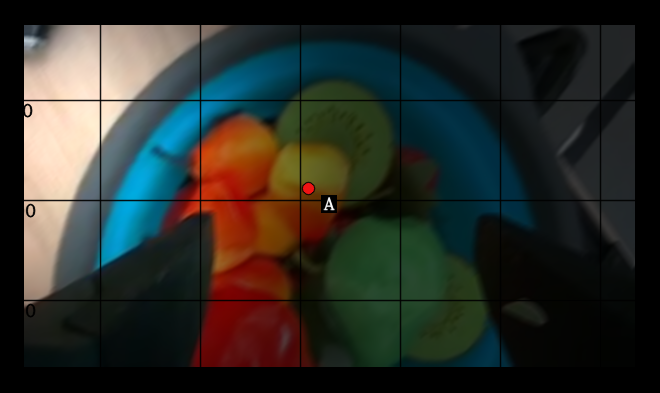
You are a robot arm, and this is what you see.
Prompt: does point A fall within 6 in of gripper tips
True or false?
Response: true

